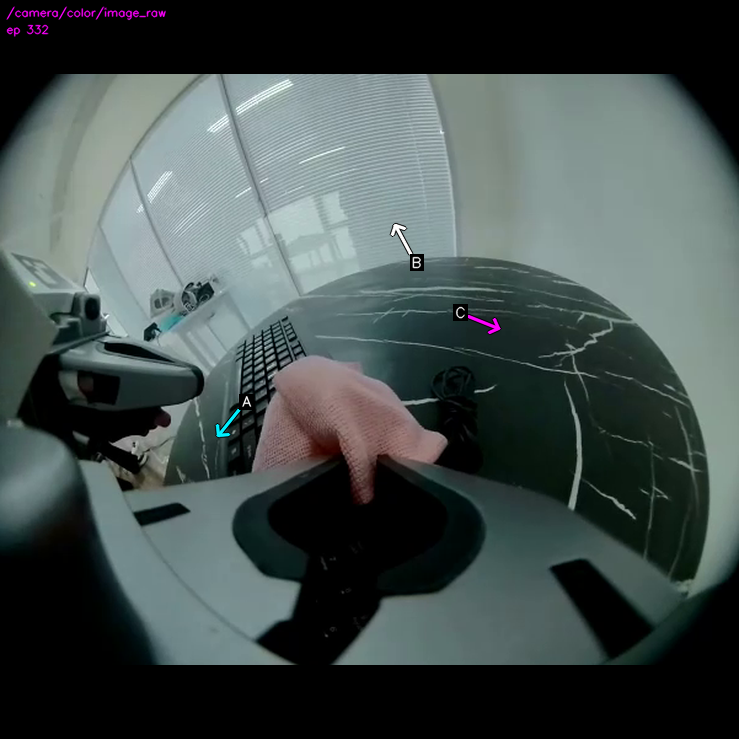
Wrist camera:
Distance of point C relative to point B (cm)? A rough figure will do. 102
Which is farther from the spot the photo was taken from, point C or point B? point B
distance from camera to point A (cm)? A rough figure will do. 18
